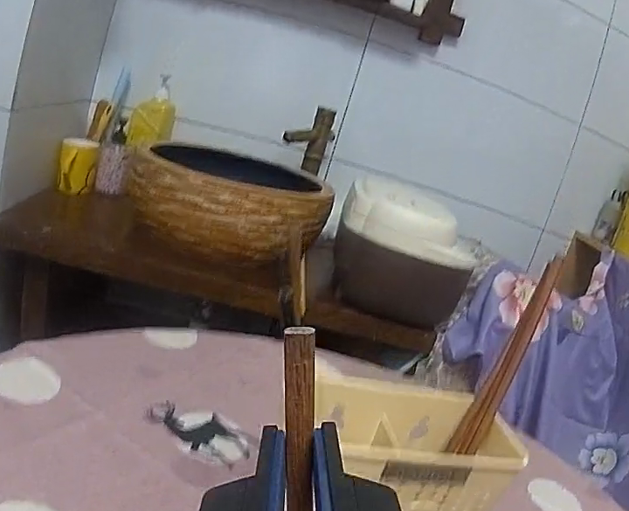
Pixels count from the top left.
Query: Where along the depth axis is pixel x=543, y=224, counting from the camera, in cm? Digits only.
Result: 133.0
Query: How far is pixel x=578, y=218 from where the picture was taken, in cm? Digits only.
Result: 133.2
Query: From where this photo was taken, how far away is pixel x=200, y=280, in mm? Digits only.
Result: 823
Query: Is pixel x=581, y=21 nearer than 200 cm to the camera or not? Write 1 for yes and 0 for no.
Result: 1
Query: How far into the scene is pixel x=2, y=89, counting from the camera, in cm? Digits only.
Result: 76.7
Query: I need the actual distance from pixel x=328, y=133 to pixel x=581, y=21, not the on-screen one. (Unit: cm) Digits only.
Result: 74.3
